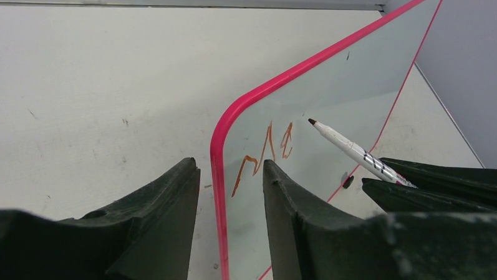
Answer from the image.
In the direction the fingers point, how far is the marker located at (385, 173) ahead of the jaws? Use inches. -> ~0.6 inches
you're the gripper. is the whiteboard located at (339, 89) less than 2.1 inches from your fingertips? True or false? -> false
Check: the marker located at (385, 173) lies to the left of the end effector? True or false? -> false
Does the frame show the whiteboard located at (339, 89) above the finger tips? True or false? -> true
